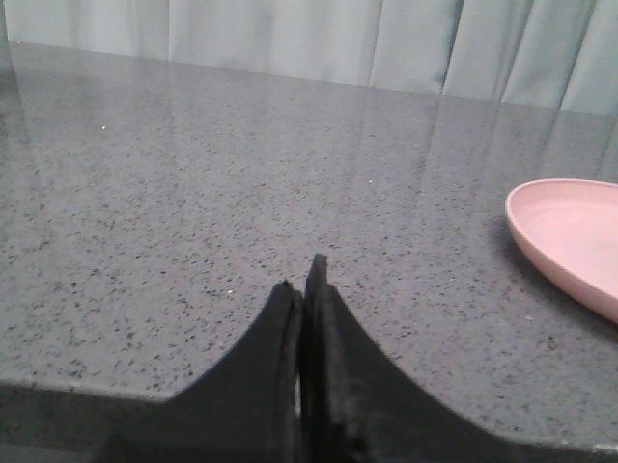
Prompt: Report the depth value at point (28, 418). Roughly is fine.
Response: 18 cm

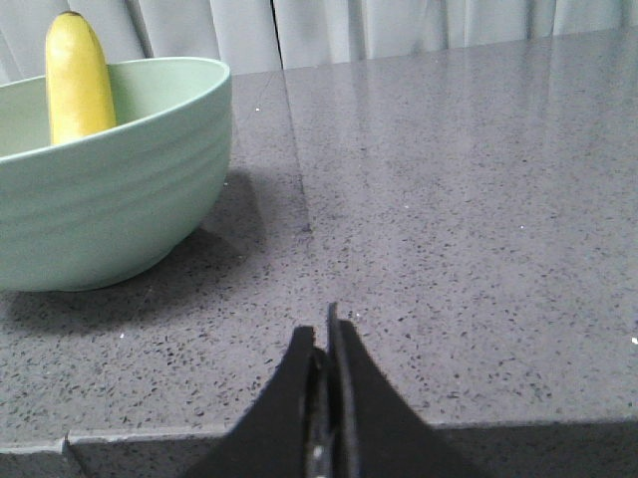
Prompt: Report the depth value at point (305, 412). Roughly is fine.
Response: 8 cm

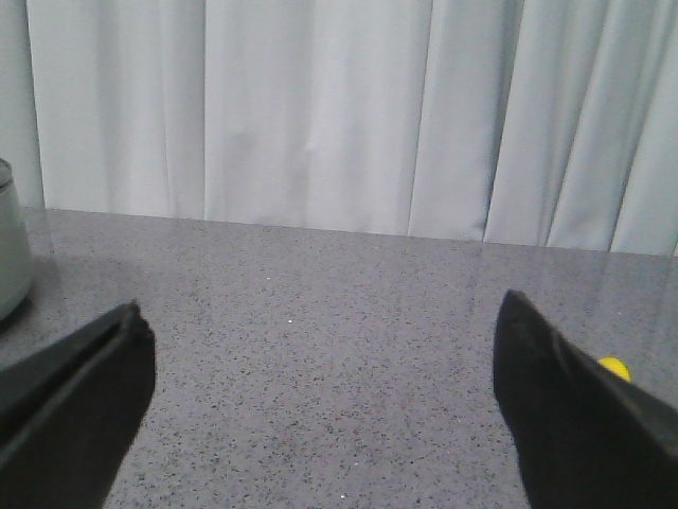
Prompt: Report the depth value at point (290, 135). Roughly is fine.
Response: 76 cm

